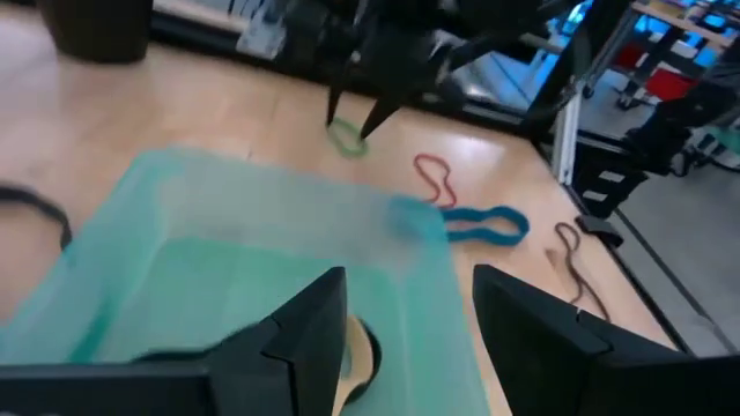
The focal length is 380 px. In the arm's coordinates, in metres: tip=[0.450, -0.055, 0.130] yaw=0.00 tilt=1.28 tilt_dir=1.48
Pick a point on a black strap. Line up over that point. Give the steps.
Black strap: pixel (14, 194)
Where the gripper would land: below the image
Error right in the image ~ -0.212 m
Error up in the image ~ 0.117 m
Image right, in the arm's axes = (cos(yaw), sin(yaw)) = (cos(0.00), sin(0.00)) = (1.000, 0.000)
Image up, in the arm's axes = (-sin(yaw), cos(yaw)) = (0.000, 1.000)
Move = error right * image right + error up * image up = -0.212 * (1.000, 0.000) + 0.117 * (0.000, 1.000) = (-0.212, 0.117) m
Target = tip + move = (0.450, -0.055) + (-0.212, 0.117) = (0.238, 0.062) m
Length of the move = sqrt((-0.212)**2 + 0.117**2) = 0.242 m
Already lined up (within 0.02 m)? 0.242 >= 0.02, so no
